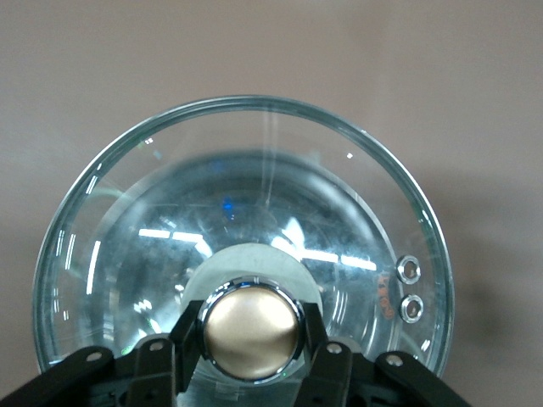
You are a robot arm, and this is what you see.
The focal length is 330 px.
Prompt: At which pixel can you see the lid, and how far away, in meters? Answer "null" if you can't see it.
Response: (254,196), 0.187 meters

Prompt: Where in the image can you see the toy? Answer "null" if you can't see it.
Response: null

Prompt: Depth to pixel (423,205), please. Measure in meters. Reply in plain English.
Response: About 0.183 meters.

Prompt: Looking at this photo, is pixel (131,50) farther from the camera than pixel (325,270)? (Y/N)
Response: Y

